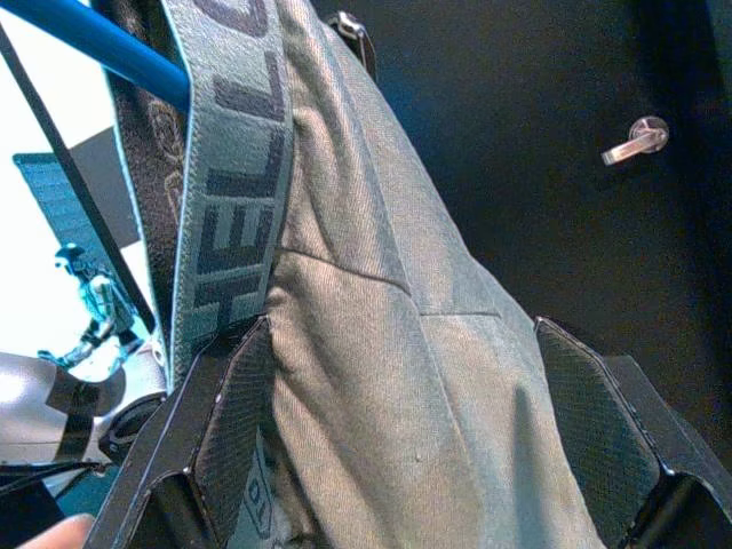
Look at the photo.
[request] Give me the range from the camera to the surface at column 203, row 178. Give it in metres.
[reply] I'd say 0.088 metres.
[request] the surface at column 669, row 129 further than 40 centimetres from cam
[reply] Yes
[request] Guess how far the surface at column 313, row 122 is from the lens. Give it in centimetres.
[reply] Roughly 10.9 centimetres from the viewpoint.
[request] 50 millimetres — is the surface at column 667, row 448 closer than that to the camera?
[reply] No
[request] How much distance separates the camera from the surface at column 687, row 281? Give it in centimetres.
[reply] Looks like 85.5 centimetres.
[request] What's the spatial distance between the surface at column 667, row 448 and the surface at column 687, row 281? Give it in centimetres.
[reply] Close to 95.9 centimetres.
